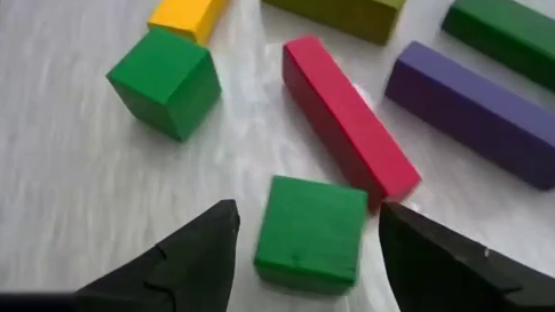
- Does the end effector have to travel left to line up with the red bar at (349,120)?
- no
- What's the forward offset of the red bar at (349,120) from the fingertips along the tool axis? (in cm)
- Close to 4.0 cm.
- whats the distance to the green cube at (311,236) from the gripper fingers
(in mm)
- That's about 10 mm.
